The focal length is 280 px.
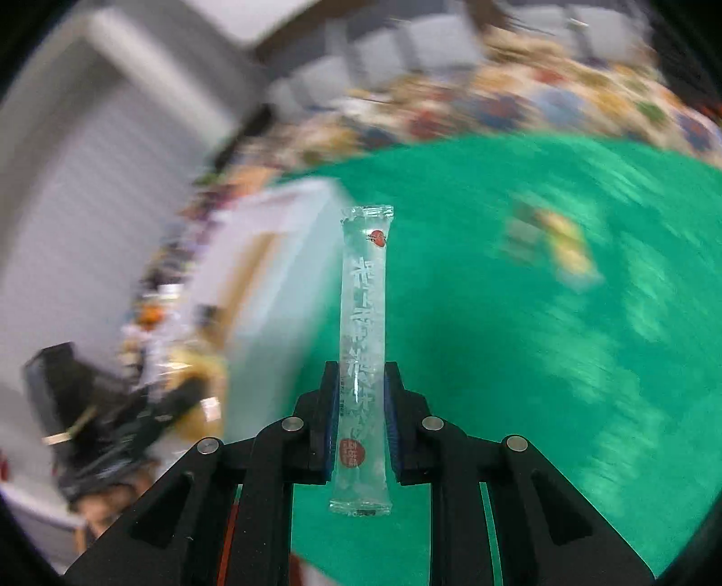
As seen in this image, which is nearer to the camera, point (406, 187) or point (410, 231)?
point (410, 231)

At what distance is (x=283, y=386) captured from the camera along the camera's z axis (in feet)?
1.292

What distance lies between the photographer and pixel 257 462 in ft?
0.210

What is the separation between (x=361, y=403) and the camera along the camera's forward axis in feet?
0.362

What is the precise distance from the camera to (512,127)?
1.712 feet

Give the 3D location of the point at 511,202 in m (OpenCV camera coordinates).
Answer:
(0.216, -0.136, 0.335)

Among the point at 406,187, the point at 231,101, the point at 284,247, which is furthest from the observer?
the point at 231,101

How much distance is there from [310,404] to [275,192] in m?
0.482

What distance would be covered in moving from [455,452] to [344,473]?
0.056 metres

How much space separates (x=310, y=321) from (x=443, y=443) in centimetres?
36.8

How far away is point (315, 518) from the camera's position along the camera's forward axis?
27.1 cm

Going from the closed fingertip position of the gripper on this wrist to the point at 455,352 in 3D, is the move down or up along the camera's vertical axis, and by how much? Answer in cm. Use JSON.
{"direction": "down", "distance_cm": 2.4}

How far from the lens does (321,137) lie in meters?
0.974

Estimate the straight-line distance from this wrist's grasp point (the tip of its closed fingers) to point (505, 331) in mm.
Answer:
215

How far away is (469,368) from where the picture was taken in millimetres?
277

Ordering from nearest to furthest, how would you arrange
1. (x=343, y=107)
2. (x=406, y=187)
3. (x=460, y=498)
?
(x=460, y=498) → (x=406, y=187) → (x=343, y=107)

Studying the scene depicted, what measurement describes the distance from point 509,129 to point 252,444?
0.773 meters

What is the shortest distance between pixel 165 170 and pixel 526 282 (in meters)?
2.561

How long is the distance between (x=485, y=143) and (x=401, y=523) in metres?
0.587

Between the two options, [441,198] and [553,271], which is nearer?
[553,271]

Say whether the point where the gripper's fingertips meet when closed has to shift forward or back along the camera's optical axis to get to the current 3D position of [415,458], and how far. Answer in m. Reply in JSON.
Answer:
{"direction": "back", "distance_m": 0.057}

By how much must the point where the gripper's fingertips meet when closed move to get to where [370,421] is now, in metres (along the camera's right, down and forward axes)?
(0.004, 0.014, -0.022)

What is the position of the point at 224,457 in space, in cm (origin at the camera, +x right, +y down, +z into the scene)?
(-4.1, 4.9, 6.8)

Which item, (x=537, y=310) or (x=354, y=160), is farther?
(x=354, y=160)

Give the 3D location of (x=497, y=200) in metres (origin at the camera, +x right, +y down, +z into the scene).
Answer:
(0.201, -0.142, 0.349)

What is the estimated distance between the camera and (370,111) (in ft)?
2.855

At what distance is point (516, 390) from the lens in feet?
0.784
